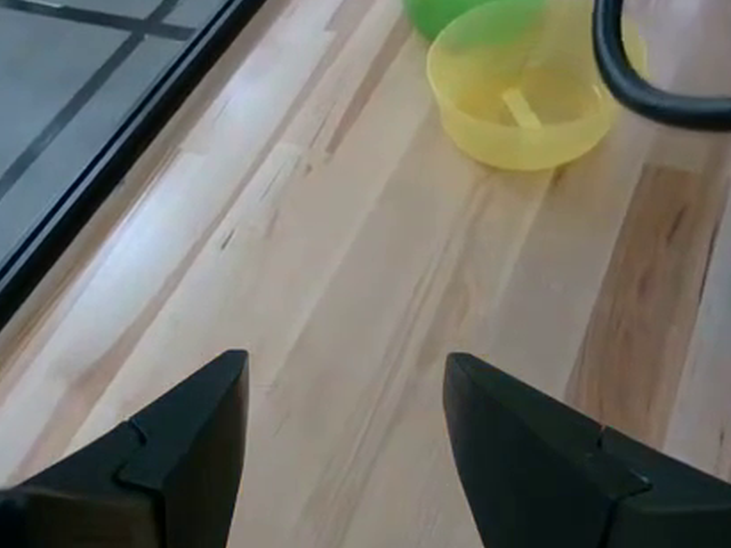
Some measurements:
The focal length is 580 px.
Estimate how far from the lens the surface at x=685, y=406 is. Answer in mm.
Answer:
278mm
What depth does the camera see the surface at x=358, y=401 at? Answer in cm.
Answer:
30.0cm
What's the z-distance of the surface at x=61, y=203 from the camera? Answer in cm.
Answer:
37.9cm
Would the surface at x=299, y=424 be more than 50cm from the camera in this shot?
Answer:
no
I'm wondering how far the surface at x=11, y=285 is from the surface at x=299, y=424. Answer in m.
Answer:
0.215m
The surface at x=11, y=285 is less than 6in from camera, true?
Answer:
no
